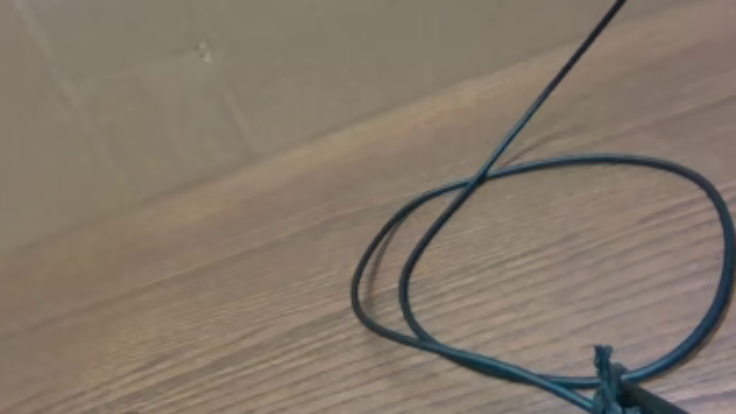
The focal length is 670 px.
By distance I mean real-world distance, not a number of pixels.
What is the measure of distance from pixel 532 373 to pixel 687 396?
0.195 feet

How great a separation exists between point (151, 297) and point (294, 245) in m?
0.122

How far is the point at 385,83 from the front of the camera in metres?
0.618

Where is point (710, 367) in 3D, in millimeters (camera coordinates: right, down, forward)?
(137, 64, 299)

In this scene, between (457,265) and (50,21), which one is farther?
(50,21)

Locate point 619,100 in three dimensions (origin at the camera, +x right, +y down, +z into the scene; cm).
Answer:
(17.2, -7.5, 49.3)

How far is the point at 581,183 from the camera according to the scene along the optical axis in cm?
43.2

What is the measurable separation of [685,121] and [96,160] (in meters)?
0.513

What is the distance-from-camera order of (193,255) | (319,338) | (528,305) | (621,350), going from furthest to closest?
1. (193,255)
2. (319,338)
3. (528,305)
4. (621,350)

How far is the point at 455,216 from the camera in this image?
0.451 metres

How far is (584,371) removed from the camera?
318mm

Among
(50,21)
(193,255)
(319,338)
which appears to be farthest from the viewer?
(50,21)

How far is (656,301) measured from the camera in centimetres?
33.6

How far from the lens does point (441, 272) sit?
1.347 ft

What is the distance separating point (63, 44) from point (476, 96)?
380 millimetres

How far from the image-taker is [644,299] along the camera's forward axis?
0.340 meters

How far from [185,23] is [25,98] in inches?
7.20

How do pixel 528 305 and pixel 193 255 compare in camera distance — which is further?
pixel 193 255

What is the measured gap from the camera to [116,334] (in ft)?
1.584

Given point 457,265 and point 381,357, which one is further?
point 457,265

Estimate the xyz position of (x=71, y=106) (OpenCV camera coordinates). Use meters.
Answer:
(-0.290, -0.098, 0.619)

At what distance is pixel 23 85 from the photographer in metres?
0.608

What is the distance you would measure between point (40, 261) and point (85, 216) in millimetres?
66
